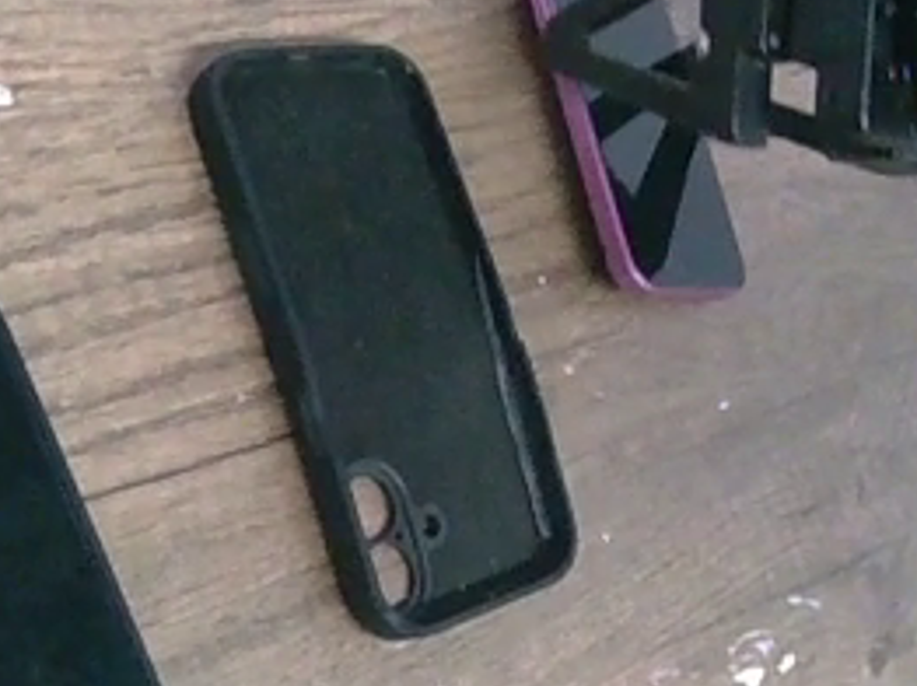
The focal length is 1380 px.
Looking at this picture, how long is the black phone case near 404,376 in inches?
6.0 in
